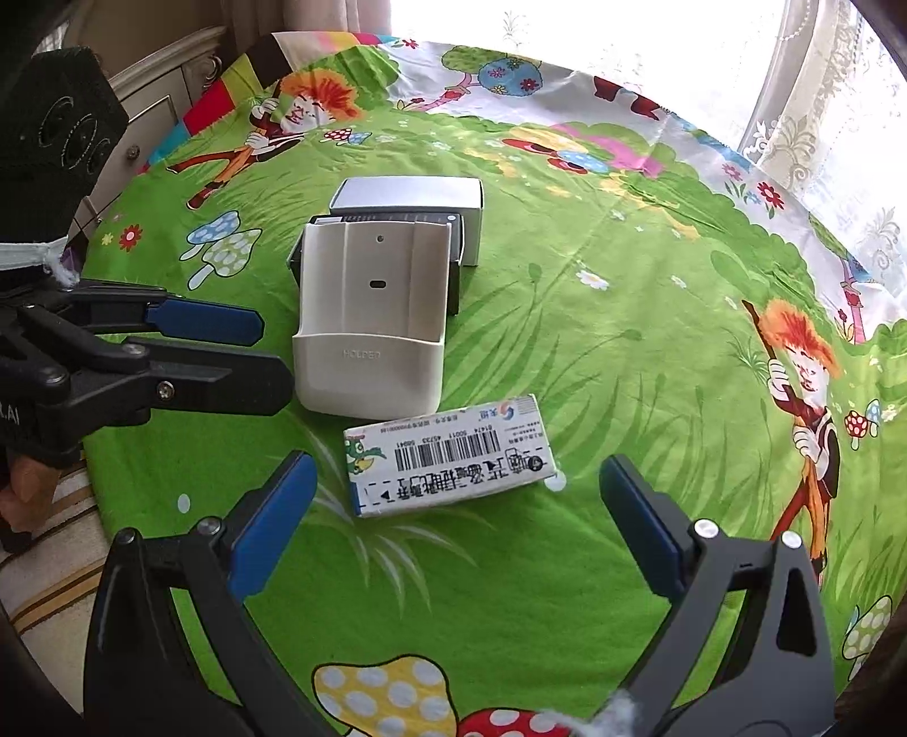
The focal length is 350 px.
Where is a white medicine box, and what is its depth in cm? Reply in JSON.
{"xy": [448, 460], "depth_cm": 11.7}
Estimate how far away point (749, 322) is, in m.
0.197
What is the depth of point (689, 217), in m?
0.263
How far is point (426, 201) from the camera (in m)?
0.171
